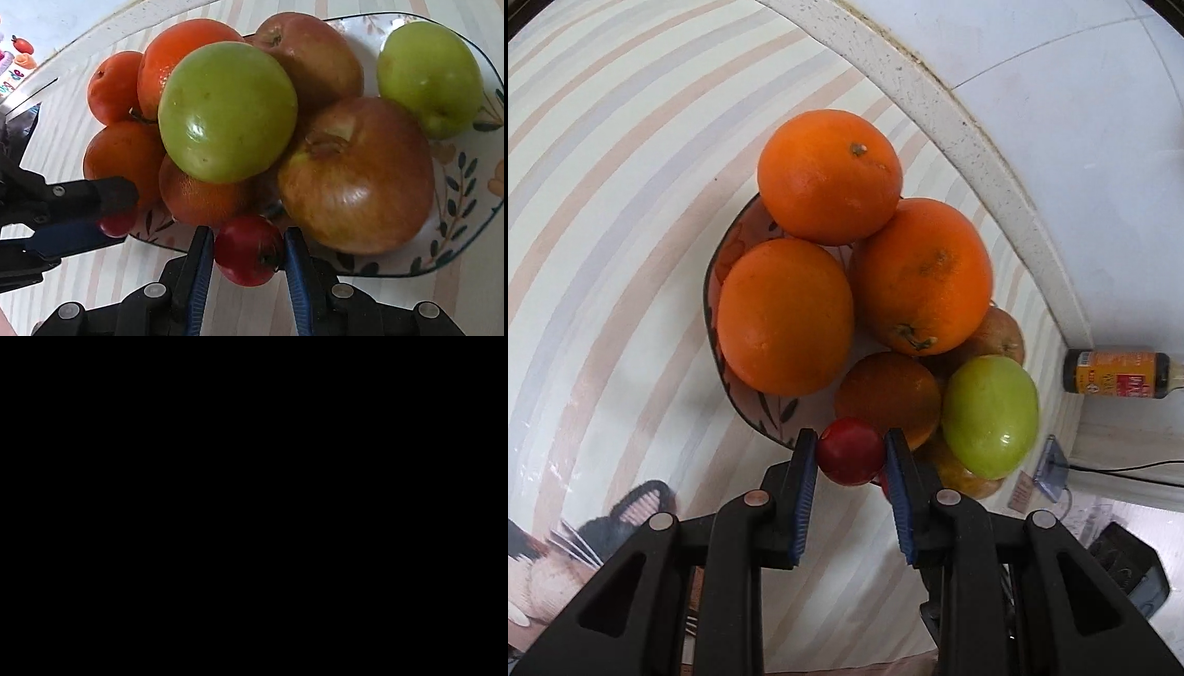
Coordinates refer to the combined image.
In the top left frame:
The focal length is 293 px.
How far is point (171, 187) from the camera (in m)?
0.140
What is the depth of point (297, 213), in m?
0.107
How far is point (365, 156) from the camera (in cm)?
9.2
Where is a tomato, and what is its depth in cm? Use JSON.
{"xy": [248, 250], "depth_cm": 11.0}
